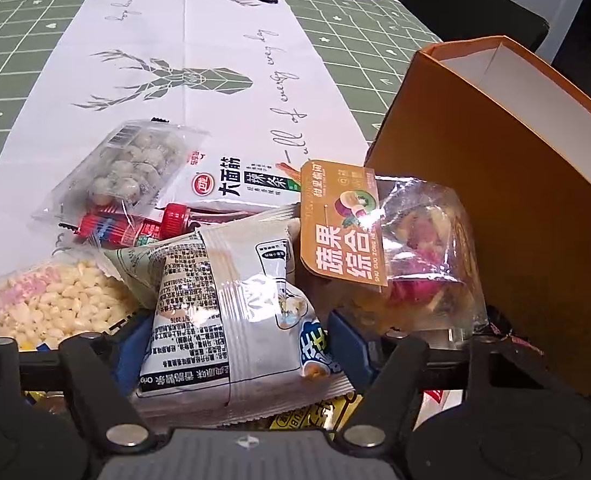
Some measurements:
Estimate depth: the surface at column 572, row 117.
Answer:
Approx. 31cm
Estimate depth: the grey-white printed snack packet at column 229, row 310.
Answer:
Approx. 13cm
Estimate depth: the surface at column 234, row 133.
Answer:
Approx. 29cm
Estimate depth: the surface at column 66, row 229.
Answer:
Approx. 21cm
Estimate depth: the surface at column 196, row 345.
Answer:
Approx. 12cm
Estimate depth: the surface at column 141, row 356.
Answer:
Approx. 12cm
